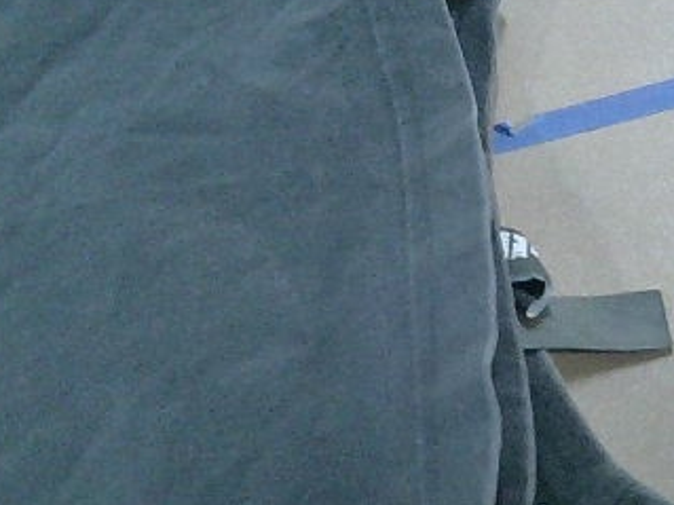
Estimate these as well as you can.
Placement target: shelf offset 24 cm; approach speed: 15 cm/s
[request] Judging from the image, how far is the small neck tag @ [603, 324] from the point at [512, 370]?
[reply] 2.9 cm
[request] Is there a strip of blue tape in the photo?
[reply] Yes, there is.
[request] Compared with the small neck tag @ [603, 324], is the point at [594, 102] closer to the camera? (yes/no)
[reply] no
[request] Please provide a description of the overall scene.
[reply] A large piece of dark grey-green fabric with a stitched hem covers most of the view, lying on a light brown surface. A flat strip and a small curled tag with white markings protrude from beneath its right edge. A strip of blue tape is stuck to the surface at the upper right.
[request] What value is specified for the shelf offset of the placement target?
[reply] 24 cm
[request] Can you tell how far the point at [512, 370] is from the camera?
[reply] 20.5 cm
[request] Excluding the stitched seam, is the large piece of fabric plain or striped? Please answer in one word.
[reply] Plain
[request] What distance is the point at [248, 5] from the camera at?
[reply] 31.6 cm
